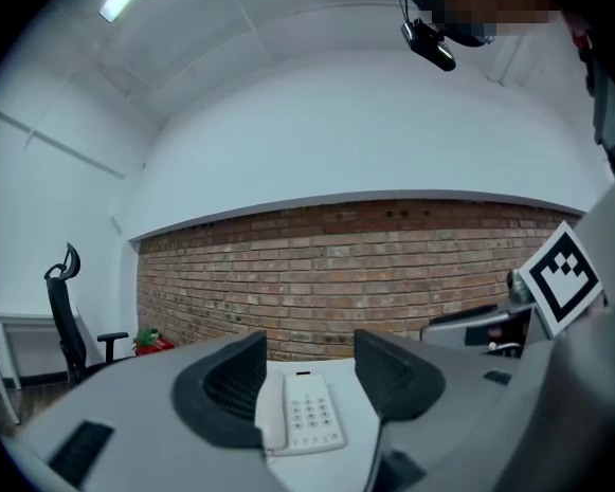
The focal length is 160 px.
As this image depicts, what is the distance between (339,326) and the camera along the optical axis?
0.66 m

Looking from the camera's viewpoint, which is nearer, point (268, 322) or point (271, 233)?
point (268, 322)

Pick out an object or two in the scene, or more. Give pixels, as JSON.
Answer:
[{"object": "phone", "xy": [307, 411]}]

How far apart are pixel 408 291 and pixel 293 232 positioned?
0.61 m

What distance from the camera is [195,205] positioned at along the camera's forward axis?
0.86 meters

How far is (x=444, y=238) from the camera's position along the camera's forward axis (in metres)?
0.62

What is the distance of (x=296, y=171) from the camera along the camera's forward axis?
710 mm

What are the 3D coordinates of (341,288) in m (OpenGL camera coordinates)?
(0.152, -0.190, -0.693)

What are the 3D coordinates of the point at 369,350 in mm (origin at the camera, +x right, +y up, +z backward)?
(34, -57, -74)

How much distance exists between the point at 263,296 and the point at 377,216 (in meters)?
0.69

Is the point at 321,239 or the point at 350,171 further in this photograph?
the point at 321,239

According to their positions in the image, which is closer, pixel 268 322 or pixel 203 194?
pixel 268 322

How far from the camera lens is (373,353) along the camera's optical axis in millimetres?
71

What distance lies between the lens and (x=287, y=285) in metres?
0.76

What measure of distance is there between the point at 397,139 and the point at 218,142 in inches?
43.43

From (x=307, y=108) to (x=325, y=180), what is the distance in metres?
0.55

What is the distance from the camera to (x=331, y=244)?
74.6 centimetres

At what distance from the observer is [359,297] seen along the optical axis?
2.179 feet
